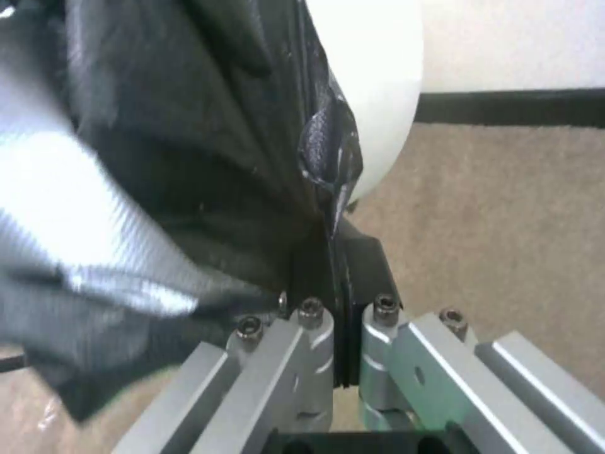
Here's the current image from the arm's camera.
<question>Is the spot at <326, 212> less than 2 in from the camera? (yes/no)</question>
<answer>No.</answer>
